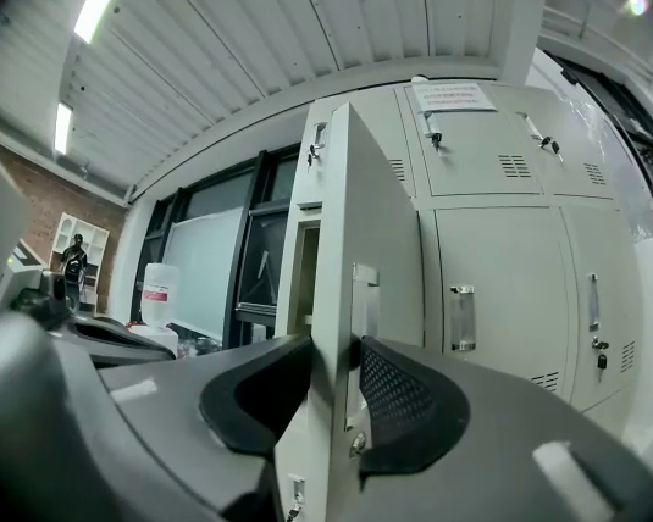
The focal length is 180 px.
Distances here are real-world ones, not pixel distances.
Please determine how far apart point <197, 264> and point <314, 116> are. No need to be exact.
Roughly 193 cm.

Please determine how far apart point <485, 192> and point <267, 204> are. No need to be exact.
Roughly 145 cm.

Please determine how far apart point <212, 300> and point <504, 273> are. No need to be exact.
Roughly 193 cm.

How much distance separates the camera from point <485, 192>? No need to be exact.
Roughly 28 cm.

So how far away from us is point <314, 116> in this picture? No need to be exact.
Roughly 50 cm.

